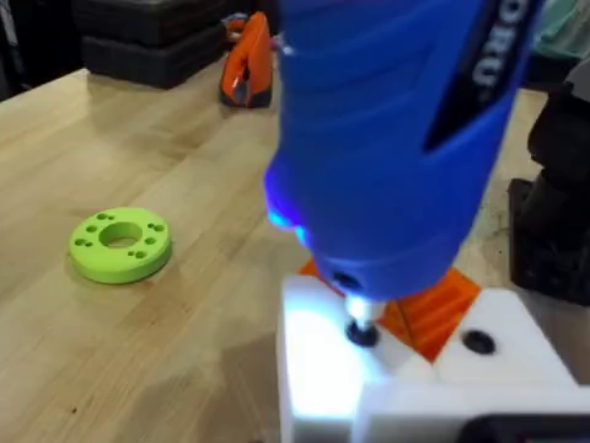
> The spot at pixel 43,171 and the round green disc at pixel 121,244: which is further from the camera? Tell me briefly.
Farther: the spot at pixel 43,171
> I want to know how far the spot at pixel 139,356 is from the camera. Tell me briefly.
32.1 cm from the camera.
> Report the depth value at the spot at pixel 138,311. Tell me briefly.
Looks like 35.3 cm.
> Find the depth of the spot at pixel 320,74. Tell me briefly.
Approximately 9.4 cm.
> Compute the depth of the spot at pixel 203,265 in camera coordinates. Tell me briefly.
I'd estimate 40.5 cm.
> Which of the spot at pixel 243,161 and the spot at pixel 541,177 is at the greater distance from the camera? Tell me briefly.
The spot at pixel 243,161 is farther.
> How far is the round green disc at pixel 121,244 away from the spot at pixel 243,161? Tell me briefly.
The distance is about 20.6 cm.
> Determine the distance from the spot at pixel 139,356 to the spot at pixel 43,171. Tell me briefly.
29.3 cm or so.
